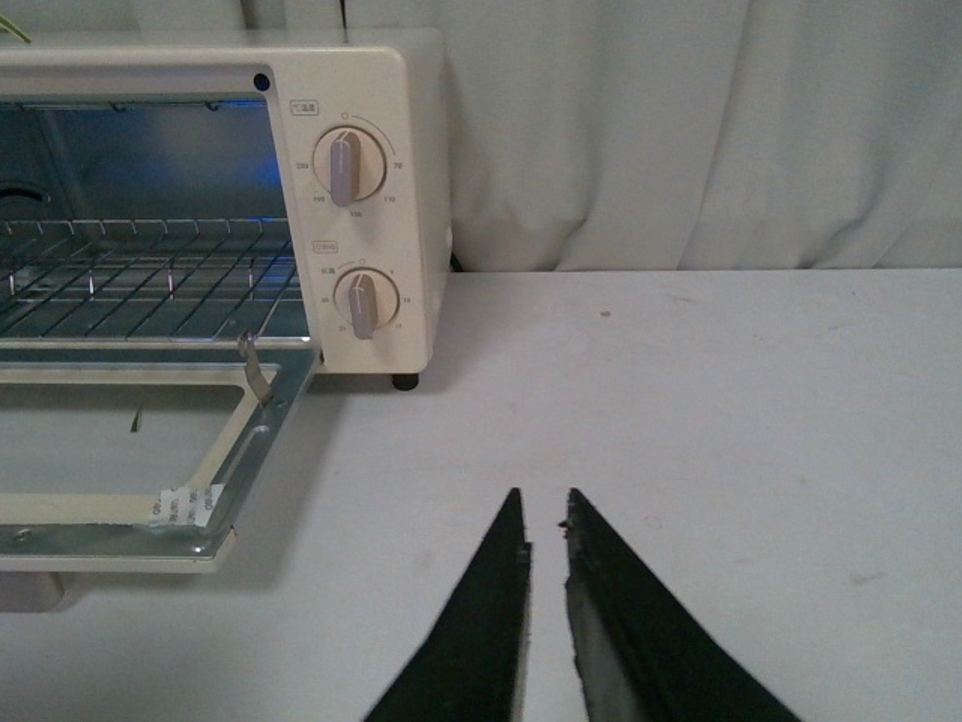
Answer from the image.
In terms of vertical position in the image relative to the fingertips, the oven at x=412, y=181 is further up.
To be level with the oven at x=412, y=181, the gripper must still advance 234 mm.
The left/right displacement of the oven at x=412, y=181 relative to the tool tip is 44 mm left.
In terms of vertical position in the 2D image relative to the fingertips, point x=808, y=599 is further down.
